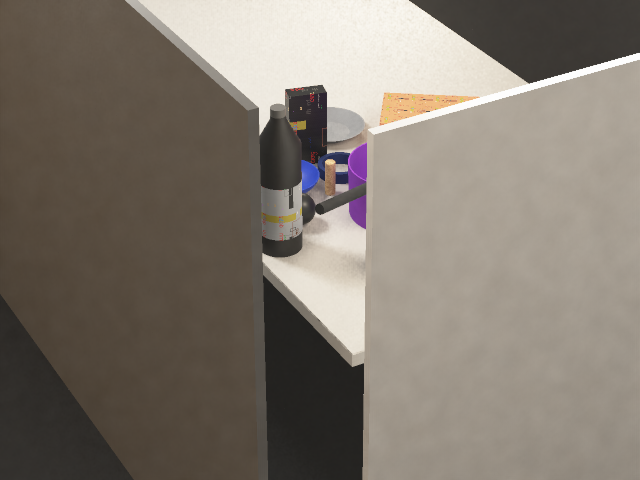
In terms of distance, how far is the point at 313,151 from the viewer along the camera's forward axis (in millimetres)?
3643

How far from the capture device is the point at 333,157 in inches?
143.68

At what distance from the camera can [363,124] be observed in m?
3.761

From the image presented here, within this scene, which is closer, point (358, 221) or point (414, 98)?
point (358, 221)

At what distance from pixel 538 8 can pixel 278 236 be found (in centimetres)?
93.4

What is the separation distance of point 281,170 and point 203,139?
1.250 feet

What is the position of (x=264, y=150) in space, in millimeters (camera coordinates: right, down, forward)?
(-105, -170, 3235)

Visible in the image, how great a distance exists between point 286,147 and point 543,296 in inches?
21.98

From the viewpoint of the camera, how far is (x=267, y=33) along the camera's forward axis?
4.198m

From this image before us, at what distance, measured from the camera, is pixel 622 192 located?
3121mm

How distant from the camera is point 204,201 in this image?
2.963 meters

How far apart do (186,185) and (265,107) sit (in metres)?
0.889

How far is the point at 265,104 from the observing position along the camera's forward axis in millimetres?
3888

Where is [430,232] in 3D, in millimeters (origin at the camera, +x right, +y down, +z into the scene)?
(190, -13, 2924)

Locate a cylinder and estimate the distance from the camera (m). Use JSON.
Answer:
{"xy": [330, 177], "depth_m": 3.525}

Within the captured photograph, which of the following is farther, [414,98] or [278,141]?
[414,98]

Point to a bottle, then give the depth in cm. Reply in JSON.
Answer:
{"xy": [280, 186], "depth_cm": 326.5}

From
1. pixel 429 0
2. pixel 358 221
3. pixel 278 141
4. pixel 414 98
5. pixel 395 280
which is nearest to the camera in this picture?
pixel 395 280

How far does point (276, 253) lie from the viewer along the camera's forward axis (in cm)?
334.9
